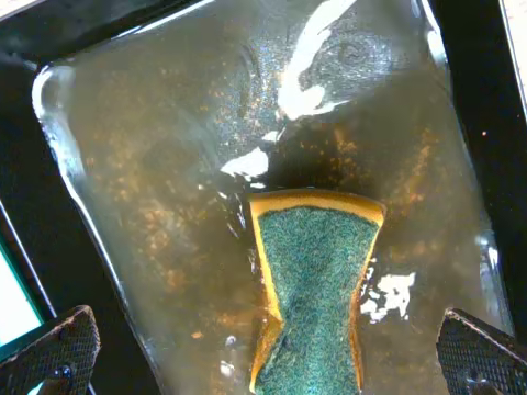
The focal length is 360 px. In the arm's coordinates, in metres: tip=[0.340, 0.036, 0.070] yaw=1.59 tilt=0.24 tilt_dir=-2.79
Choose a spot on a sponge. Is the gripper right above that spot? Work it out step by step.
Sponge: at (314, 291)
Where the gripper would land: (275, 258)
Gap right in the picture ≈ 0.016 m
Gap up in the picture ≈ -0.013 m
Picture right, in the arm's axes = (cos(yaw), sin(yaw)) = (cos(1.59), sin(1.59)) = (-0.019, 1.000)
Picture up, in the arm's axes = (-sin(yaw), cos(yaw)) = (-1.000, -0.019)
Move = gap right * picture right + gap up * picture up = 0.016 * (-0.019, 1.000) + (-0.013) * (-1.000, -0.019) = (0.013, 0.016) m
Goal = tip + move = (0.340, 0.036) + (0.013, 0.016) = (0.353, 0.052) m
Distance to move = sqrt(0.013^2 + 0.016^2) = 0.021 m
Lined up (within 0.02 m)? 0.021 >= 0.02, so no
